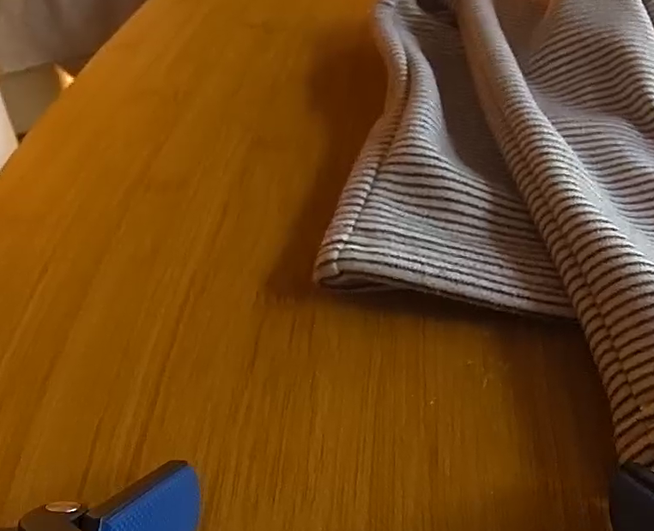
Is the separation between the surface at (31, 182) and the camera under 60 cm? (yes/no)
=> Yes.
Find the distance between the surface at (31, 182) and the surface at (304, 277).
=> Estimated: 14.9 cm.
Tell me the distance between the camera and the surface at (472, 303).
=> Somewhere near 18.6 cm.
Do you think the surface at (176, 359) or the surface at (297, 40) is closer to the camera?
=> The surface at (176, 359).
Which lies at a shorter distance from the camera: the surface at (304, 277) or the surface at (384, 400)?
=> The closer one is the surface at (384, 400).
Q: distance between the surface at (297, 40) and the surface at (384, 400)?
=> That's roughly 24.8 cm.
